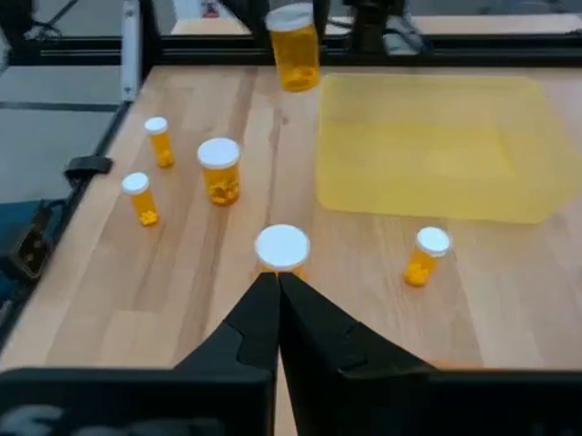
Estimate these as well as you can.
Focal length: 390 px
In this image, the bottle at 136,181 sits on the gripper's left.
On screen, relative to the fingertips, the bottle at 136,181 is higher.
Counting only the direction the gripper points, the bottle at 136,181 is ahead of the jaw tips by 30 cm.
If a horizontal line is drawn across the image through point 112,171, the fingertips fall below it.
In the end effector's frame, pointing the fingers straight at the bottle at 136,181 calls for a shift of 11 cm left and 5 cm down.
